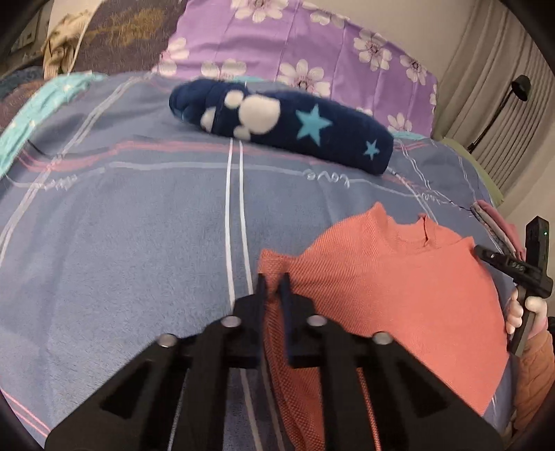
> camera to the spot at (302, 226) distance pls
7.6 in
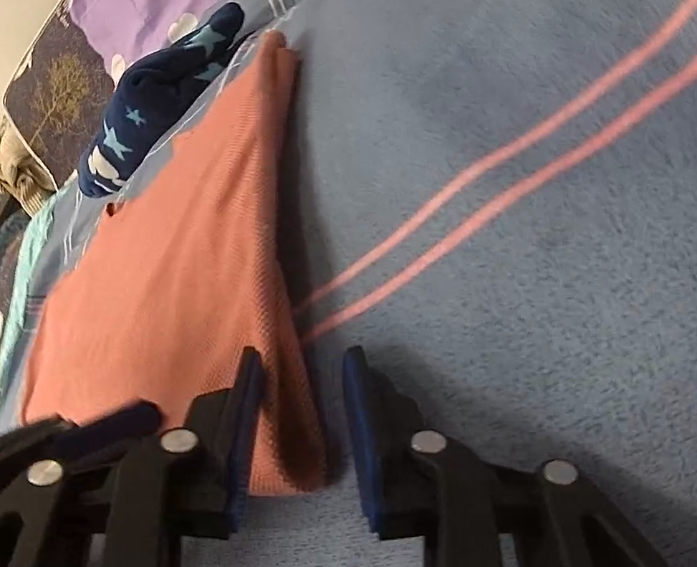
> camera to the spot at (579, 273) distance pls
3.6 in
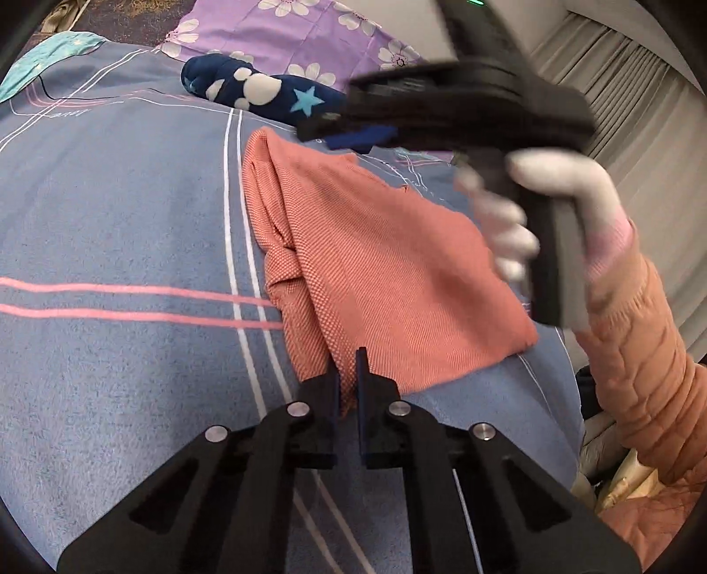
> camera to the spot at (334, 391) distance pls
3.7 in
